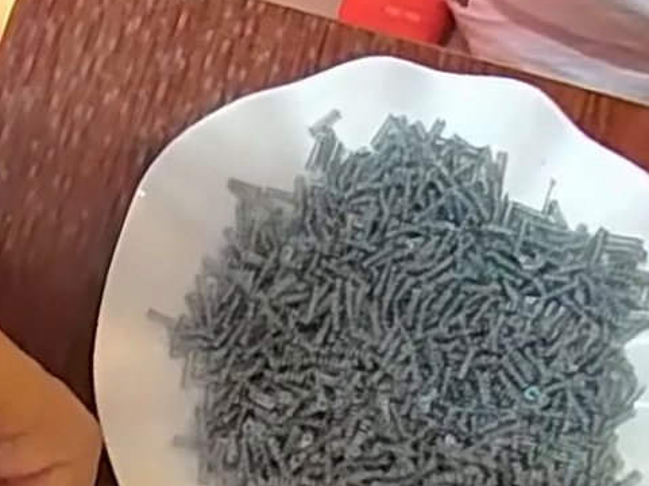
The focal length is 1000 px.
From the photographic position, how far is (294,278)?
0.316 metres

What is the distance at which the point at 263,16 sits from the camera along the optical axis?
13.88 inches

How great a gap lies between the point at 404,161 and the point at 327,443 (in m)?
0.093

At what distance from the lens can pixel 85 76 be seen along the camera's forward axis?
1.108ft

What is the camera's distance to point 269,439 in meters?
0.303

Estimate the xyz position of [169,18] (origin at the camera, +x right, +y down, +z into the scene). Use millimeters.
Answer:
(-55, -79, 349)

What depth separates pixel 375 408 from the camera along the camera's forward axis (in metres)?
0.310

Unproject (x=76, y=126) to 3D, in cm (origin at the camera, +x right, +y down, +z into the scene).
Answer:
(-8.5, -4.0, 33.4)

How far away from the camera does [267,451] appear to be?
11.87 inches

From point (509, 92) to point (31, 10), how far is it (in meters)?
0.162

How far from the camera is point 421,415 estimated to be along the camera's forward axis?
31.3 cm

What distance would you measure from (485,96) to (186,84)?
3.93 inches

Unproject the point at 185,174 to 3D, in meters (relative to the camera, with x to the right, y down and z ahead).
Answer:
(-0.044, -0.022, 0.313)

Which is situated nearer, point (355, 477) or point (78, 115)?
point (355, 477)

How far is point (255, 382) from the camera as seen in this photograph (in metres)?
0.308

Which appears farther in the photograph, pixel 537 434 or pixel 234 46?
pixel 234 46

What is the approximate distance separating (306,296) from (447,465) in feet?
0.216

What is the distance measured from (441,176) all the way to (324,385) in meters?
0.078

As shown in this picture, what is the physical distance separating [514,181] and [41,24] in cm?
16.7

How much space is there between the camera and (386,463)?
30.8cm
